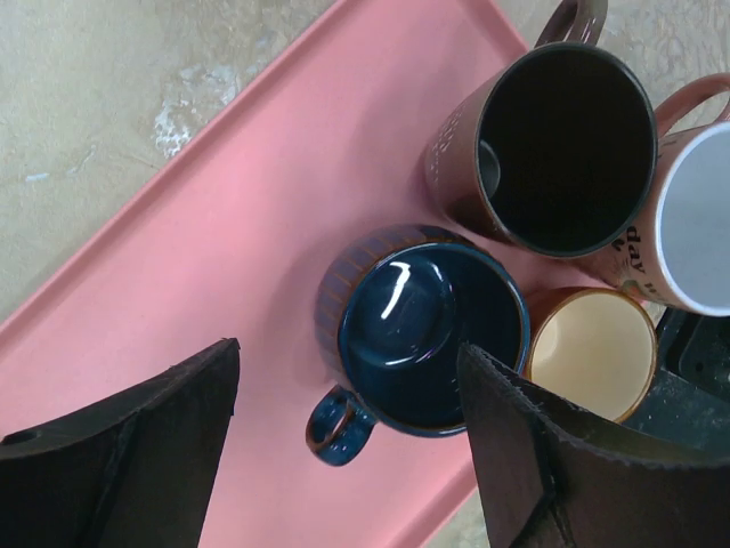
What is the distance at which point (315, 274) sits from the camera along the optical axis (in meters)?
0.215

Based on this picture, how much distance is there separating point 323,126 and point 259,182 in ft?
0.130

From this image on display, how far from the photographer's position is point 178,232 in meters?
0.199

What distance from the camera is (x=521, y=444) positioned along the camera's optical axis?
0.087 m

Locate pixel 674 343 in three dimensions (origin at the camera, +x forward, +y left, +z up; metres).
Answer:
(0.264, -0.181, -0.039)

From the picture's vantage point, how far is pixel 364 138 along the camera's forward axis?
8.33 inches

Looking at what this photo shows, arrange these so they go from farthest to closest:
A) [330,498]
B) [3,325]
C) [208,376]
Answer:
1. [330,498]
2. [3,325]
3. [208,376]

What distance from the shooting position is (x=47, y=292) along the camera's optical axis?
0.612 feet

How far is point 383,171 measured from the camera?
0.707 feet

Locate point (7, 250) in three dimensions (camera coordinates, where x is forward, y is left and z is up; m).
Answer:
(0.188, 0.156, 0.012)

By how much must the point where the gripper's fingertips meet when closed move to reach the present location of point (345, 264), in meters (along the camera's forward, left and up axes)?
(0.030, 0.003, 0.030)

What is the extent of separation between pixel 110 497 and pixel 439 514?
20.7 cm

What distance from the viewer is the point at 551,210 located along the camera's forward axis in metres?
0.186

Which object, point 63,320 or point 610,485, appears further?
point 63,320

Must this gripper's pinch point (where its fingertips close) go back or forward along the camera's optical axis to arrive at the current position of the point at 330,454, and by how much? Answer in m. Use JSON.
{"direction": "forward", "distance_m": 0.024}

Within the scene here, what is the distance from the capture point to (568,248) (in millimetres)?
149

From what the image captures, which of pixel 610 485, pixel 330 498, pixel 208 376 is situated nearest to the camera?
pixel 610 485

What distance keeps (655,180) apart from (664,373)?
0.162 meters

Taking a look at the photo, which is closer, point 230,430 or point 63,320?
point 63,320

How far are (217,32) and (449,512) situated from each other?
26.3cm

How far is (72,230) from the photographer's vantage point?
0.192 m

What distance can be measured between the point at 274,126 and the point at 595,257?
0.153 meters

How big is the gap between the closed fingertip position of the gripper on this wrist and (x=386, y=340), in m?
0.064

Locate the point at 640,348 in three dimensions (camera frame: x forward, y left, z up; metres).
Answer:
(0.196, -0.119, -0.032)

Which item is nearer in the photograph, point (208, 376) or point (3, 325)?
point (208, 376)

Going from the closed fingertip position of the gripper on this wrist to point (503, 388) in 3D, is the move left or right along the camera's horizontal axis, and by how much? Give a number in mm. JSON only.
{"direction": "right", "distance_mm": 38}

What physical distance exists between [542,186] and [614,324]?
69 millimetres
